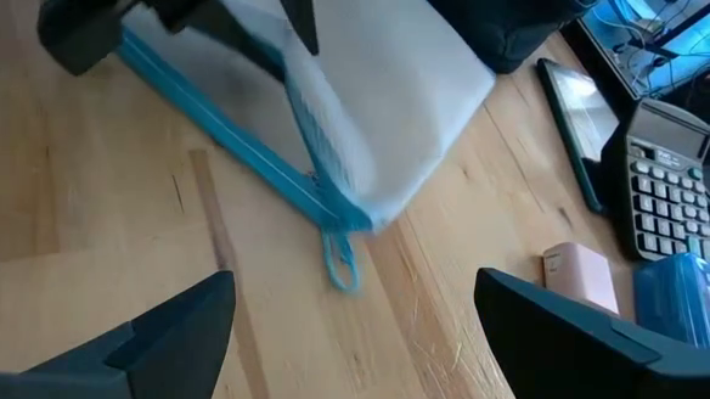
> How far ahead of the fingertips, in the direction they point, is the black calculator (inches)? Round it.
10 in
> What lateral correction lines the TCP up with the black calculator (inches)? Round it.
right by 12 in
